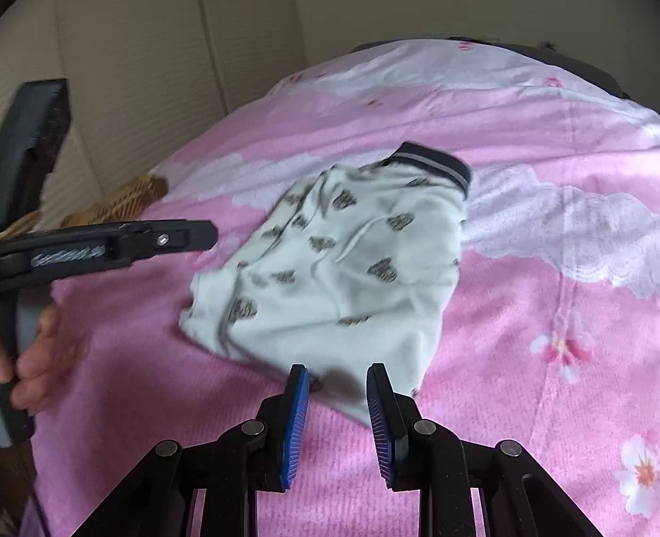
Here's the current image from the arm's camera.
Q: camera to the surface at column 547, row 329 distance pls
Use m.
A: 0.153 meters
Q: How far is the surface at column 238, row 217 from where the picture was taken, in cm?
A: 34.5 centimeters
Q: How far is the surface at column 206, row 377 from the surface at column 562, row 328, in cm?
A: 24.6 centimeters
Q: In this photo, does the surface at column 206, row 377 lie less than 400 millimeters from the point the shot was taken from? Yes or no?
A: Yes
